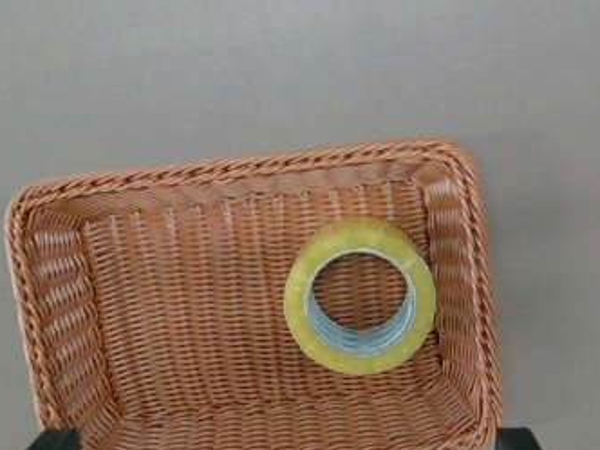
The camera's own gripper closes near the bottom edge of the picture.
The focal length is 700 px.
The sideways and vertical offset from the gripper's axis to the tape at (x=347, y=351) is 1.9 centimetres to the right and 9.5 centimetres down.
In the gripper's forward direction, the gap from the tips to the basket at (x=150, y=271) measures 39.4 centimetres.
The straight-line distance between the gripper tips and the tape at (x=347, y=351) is 35.8 centimetres.
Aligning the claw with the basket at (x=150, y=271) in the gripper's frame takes 13.8 centimetres to the left and 4.7 centimetres down.
